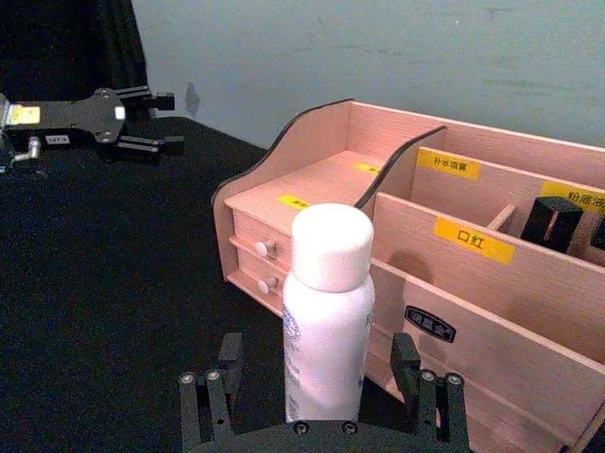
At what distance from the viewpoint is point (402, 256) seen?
0.918 ft

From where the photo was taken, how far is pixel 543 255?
21.0 cm

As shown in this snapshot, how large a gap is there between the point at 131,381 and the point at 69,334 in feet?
0.260

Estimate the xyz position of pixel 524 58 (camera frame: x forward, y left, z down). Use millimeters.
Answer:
(337, -205, -154)

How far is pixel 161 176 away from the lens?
0.566 m

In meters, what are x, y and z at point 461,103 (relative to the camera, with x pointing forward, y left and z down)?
(0.393, -0.171, -0.131)

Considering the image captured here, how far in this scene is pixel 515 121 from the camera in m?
0.361

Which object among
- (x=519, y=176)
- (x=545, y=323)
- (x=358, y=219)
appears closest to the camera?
(x=358, y=219)

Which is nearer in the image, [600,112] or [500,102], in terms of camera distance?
[600,112]

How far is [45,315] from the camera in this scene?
312mm

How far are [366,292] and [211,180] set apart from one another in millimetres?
429

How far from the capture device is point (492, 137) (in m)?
0.309

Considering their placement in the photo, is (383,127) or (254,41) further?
(254,41)

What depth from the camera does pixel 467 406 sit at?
0.225 m

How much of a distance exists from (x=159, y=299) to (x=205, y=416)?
126mm

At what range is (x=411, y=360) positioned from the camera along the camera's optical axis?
5.72 inches

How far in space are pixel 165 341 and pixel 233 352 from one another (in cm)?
16.7

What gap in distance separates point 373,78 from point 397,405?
1.223 feet

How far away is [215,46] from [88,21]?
1.187ft

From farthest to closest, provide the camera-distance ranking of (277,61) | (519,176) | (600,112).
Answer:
1. (277,61)
2. (600,112)
3. (519,176)

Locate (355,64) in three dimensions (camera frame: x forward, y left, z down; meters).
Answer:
(0.473, -0.071, -0.207)

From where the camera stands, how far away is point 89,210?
472mm
